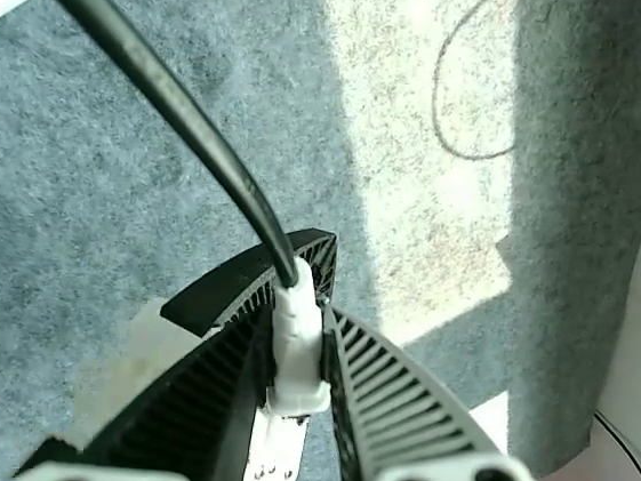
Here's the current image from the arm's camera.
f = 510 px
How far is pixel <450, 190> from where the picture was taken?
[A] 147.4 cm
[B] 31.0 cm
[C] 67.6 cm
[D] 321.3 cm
[B]
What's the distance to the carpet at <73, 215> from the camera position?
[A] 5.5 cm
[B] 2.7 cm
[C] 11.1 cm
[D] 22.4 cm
[D]
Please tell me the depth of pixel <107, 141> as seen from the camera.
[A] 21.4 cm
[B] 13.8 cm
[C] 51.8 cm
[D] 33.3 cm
[A]
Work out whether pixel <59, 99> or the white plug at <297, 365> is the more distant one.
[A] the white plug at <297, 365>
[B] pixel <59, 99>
[B]
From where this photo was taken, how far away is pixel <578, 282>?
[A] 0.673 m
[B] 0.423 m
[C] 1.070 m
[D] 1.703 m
[B]
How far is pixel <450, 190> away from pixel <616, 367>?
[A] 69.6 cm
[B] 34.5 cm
[B]
